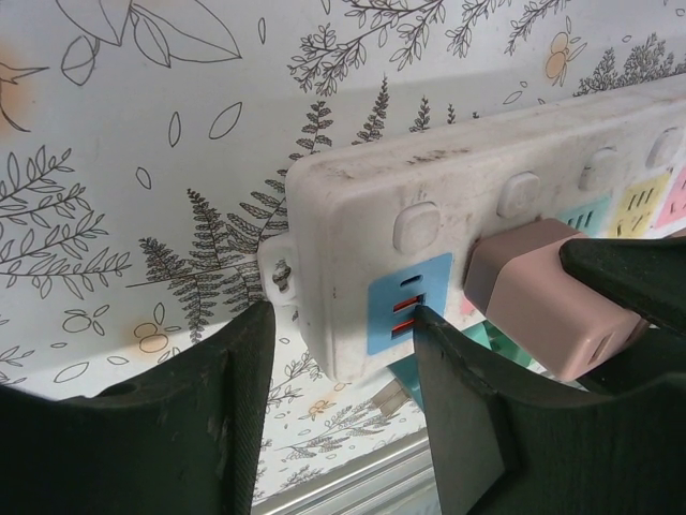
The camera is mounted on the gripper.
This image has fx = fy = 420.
The white power strip located at (389,215) sits 4.6 centimetres from the gripper's fingertips.
